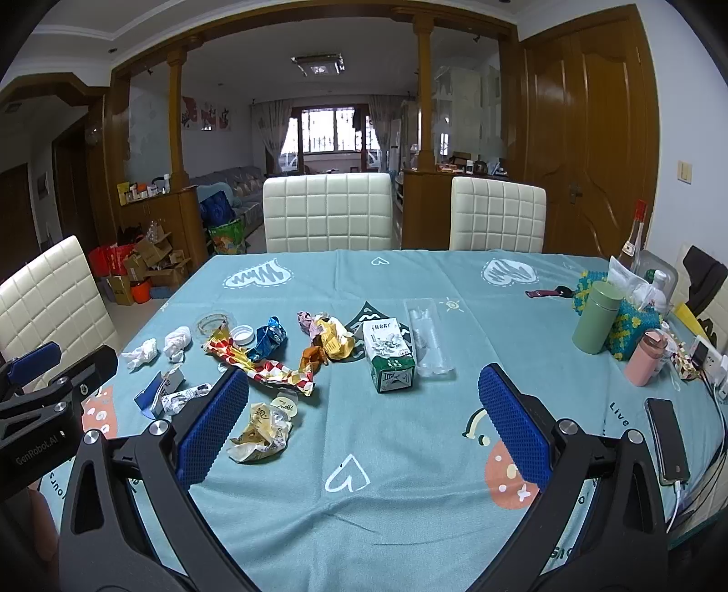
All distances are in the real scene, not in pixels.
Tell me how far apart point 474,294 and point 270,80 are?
493.0 centimetres

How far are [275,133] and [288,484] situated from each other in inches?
236.98

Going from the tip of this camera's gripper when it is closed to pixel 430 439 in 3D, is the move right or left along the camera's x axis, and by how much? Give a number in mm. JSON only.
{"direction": "right", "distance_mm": 71}

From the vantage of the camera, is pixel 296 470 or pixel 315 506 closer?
pixel 315 506

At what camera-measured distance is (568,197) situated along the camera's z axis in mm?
1334

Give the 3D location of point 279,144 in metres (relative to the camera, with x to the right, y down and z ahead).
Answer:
(-1.711, -3.004, 4.967)

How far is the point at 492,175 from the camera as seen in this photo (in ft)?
6.362

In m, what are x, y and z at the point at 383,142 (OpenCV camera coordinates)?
(0.405, -2.968, 5.010)

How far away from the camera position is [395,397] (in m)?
0.323

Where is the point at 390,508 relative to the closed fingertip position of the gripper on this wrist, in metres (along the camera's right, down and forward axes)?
(0.023, 0.157, 0.068)

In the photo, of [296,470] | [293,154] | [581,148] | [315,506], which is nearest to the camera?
[315,506]

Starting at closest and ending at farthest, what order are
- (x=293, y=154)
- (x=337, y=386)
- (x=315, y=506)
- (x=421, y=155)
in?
(x=315, y=506)
(x=337, y=386)
(x=421, y=155)
(x=293, y=154)

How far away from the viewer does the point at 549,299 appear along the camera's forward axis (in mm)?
517

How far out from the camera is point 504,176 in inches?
76.96

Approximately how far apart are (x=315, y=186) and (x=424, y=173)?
136.3 centimetres

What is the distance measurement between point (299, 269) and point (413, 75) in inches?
183.84

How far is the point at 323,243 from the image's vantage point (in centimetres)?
84.8

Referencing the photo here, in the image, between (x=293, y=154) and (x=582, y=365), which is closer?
(x=582, y=365)

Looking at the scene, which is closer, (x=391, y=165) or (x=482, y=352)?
(x=482, y=352)

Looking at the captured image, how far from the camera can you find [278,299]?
0.525m

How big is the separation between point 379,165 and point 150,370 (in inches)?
215.53

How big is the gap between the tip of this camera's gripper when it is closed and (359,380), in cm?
23.4

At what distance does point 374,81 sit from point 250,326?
5.168 metres

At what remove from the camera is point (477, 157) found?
84.20 inches

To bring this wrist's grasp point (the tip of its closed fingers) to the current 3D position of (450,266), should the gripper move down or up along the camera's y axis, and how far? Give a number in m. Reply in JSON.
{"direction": "up", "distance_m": 0.099}

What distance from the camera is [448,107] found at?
211.2cm

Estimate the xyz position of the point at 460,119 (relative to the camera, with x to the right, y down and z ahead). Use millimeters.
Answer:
(910, -1611, 2154)
